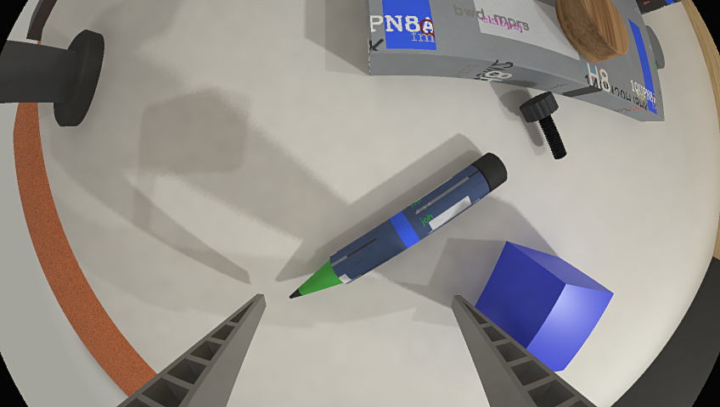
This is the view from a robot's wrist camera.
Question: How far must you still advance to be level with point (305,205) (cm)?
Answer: about 1.2 centimetres

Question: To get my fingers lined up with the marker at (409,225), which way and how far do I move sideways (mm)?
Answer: 20 millimetres right

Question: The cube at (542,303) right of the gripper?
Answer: yes

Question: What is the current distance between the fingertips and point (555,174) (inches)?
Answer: about 5.0 inches

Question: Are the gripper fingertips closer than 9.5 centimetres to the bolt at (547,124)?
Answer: no

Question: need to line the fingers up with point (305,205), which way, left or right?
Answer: left

